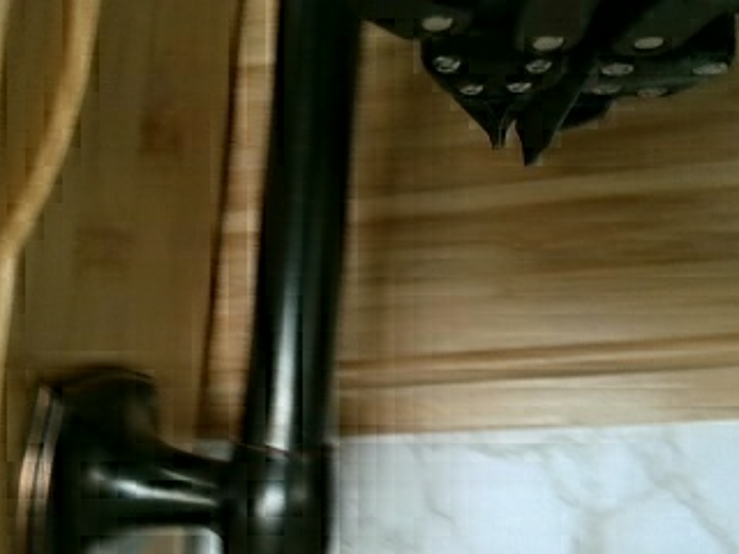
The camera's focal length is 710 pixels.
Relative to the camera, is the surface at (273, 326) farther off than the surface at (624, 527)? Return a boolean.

False

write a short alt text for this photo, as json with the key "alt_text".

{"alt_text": "close-up of a dark metal bar on a round mount in front of wood, with a black gripper at the top"}

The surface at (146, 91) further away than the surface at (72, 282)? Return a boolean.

True

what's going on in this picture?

a black gripper points down from the top of the view, near a shiny dark metal bar in front of wood-grained surfaces, with a marbled white surface at the bottom right.

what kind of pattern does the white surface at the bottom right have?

it has soft grey veins running through it, like marble.

